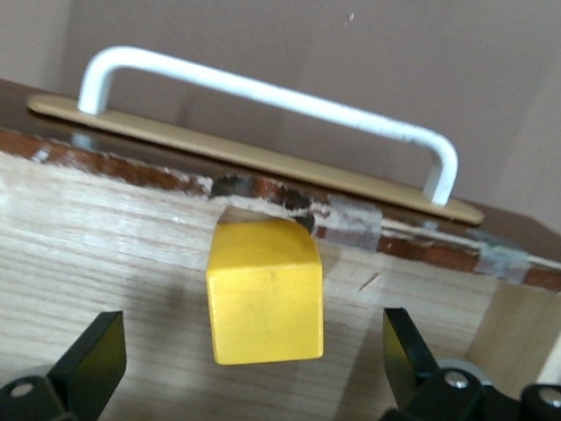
In the camera's view, which way would the handle need to slide to line up with the yellow block at [264, 263]: left or right?
right
To put a marker next to the handle on the side nearest the yellow block at [264, 263], should it go on the right or left of the handle in the photo?
right
